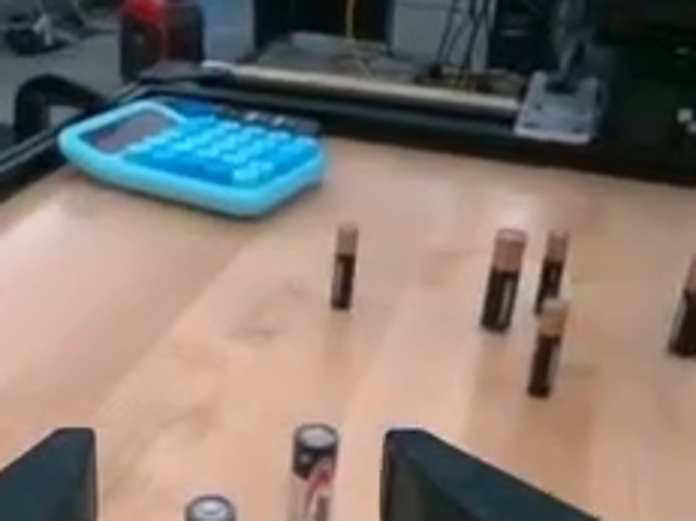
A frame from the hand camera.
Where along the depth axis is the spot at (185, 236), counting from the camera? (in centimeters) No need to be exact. Roughly 56 cm from the viewpoint.
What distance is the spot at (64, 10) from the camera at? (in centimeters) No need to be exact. It's roughly 491 cm from the lens.
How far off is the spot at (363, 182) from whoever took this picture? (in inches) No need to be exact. Roughly 26 in from the viewpoint.
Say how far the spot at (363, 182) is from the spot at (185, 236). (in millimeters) Roughly 155 mm.
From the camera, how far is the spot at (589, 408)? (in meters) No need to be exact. 0.43 m, roughly.
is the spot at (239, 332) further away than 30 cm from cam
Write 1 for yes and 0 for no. 1
